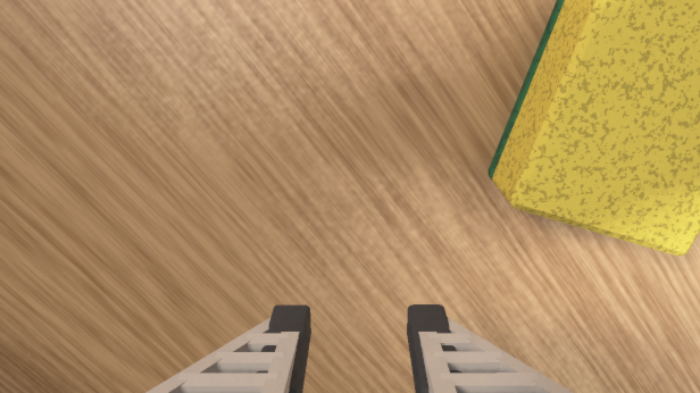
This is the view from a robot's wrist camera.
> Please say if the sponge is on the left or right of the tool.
right
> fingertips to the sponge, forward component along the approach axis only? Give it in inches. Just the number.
2.2
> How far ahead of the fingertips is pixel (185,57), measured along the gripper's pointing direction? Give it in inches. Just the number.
3.4
